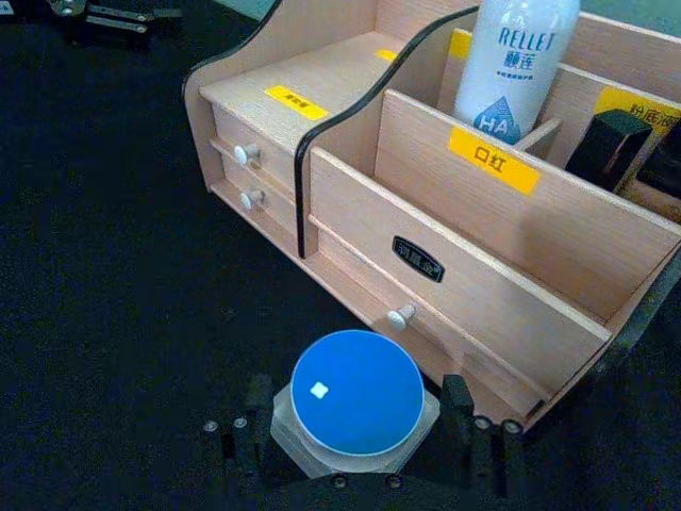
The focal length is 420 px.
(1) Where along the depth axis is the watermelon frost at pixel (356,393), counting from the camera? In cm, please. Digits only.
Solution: 16.6
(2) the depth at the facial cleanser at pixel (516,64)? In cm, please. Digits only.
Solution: 19.2
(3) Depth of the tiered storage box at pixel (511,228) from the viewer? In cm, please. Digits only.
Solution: 22.0
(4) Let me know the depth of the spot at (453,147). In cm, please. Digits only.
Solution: 22.1
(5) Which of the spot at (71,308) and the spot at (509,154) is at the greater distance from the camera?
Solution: spot at (71,308)
